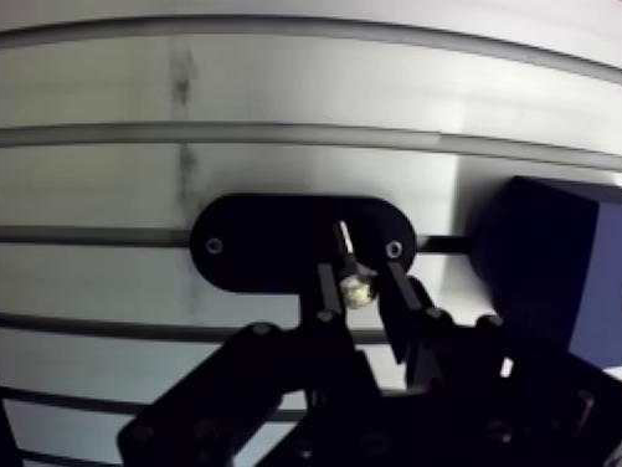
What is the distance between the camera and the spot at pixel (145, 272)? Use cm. Somewhere near 22.1 cm.
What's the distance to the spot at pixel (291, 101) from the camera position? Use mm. 208 mm, roughly.
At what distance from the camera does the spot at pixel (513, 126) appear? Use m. 0.220 m, roughly.
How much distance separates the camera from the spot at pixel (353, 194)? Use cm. Close to 22.2 cm.
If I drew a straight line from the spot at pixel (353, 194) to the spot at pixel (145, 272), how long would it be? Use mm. That's roughly 106 mm.
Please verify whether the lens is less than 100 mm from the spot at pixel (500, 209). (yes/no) no
